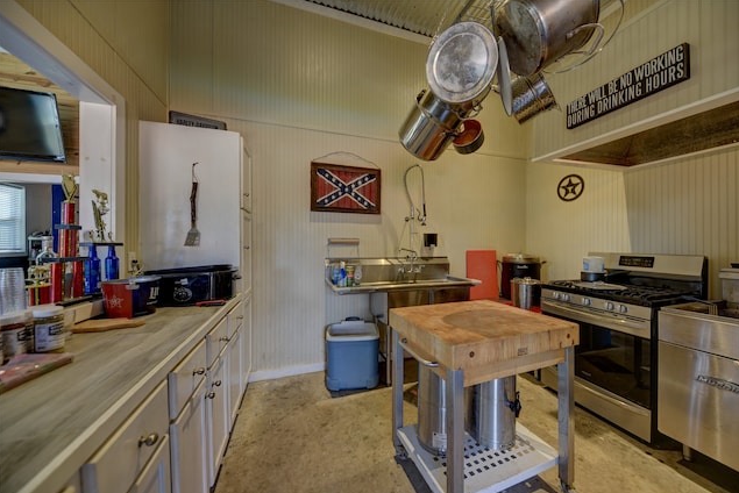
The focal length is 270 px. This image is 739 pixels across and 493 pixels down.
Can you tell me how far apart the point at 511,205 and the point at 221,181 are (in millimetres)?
3441

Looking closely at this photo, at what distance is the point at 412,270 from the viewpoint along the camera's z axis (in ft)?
10.1

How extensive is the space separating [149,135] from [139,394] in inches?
70.9

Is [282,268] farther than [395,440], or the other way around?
[282,268]

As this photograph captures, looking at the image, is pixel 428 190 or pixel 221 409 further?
pixel 428 190

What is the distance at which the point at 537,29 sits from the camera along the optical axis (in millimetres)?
1046

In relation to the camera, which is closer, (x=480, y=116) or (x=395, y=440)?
(x=395, y=440)

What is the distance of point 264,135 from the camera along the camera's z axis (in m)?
2.59

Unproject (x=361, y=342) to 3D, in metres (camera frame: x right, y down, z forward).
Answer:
(-0.07, 0.85, 2.37)

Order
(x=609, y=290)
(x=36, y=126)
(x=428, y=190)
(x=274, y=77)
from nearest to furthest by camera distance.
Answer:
(x=36, y=126) < (x=609, y=290) < (x=274, y=77) < (x=428, y=190)

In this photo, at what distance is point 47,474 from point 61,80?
5.77 ft

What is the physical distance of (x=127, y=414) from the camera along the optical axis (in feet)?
2.17

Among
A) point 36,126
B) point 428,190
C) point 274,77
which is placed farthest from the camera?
point 428,190

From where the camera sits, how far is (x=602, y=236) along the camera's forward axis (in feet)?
9.02

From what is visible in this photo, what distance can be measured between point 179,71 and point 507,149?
3752mm

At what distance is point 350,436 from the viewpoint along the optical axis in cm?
182

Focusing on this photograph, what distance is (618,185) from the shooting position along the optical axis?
8.45 ft

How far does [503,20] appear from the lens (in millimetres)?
1182

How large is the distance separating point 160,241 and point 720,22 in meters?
3.27

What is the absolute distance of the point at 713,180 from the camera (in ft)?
6.46

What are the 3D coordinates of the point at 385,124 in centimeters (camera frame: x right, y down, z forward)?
(18, -136, 301)

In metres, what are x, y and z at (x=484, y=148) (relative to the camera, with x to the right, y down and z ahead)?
(1.49, -1.27, 3.47)

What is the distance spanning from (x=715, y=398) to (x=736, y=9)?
6.19ft
